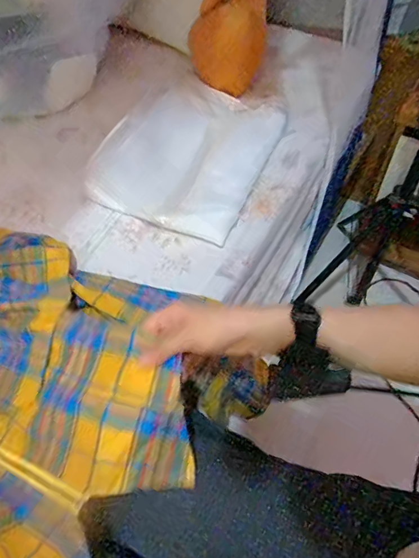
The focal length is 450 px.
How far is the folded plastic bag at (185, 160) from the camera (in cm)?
76.5
